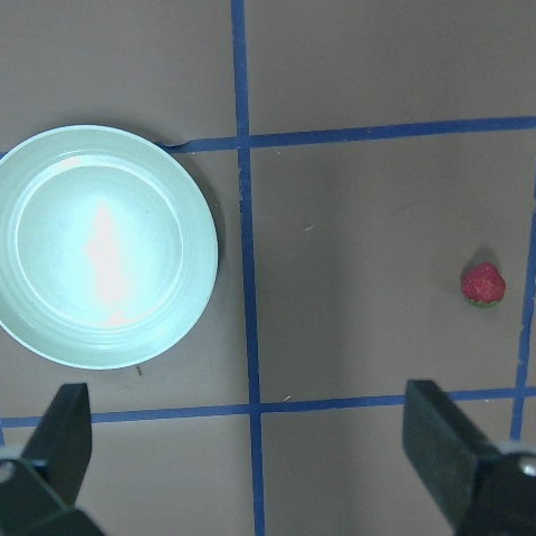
grip width for the strawberry at (484,284) ... 0.030 m.
range to the plate ... 0.428 m.
